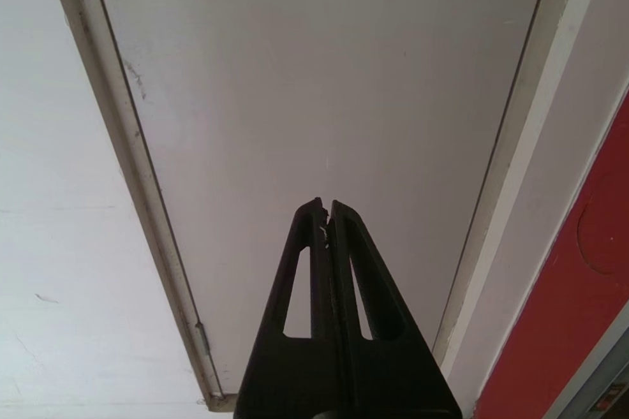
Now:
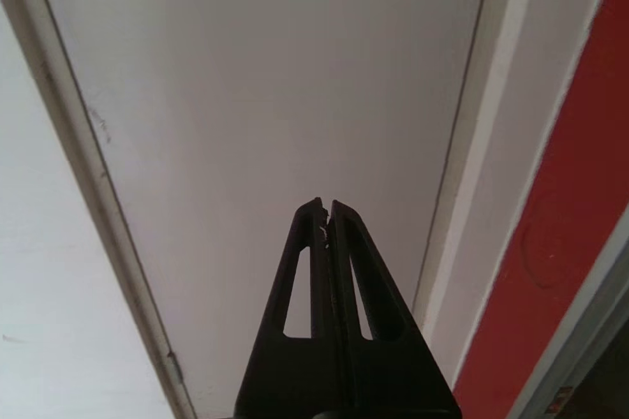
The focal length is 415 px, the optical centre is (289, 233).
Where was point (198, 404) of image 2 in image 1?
[223, 377]
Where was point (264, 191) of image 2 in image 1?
[301, 158]
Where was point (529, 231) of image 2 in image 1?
[589, 210]
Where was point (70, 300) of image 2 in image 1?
[102, 263]
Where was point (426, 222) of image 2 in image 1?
[472, 199]
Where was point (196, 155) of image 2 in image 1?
[232, 116]
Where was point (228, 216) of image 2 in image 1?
[262, 183]
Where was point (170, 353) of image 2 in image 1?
[198, 323]
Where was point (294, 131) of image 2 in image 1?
[336, 93]
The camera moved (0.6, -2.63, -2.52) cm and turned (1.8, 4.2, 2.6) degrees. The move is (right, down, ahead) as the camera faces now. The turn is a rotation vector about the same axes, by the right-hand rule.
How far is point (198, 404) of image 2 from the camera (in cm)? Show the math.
In image 1: (223, 377)
Lens distortion: small
With the camera's turn undone = (223, 377) rotated by (-1.8, -4.2, -2.6) degrees = (198, 398)
Shift in y = 398 - 404 = -6 px, too small to triangulate
Depth by eye ~ 94.8 cm
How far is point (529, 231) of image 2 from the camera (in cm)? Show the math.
In image 1: (589, 210)
Lens distortion: small
With the camera's turn undone = (589, 210) rotated by (-1.8, -4.2, -2.6) degrees = (544, 212)
Shift in y = 212 - 231 = -19 px
Pixels from centre = 212 - 233 = -21 px
Depth = (focal length * move down - pixels from centre * move ahead) / shift = (415 * (-2.63) - (-21) * (-2.52)) / (-19) = (-1091.45 - 52.92) / (-19) = -1144.37 / (-19) = 60.2 cm
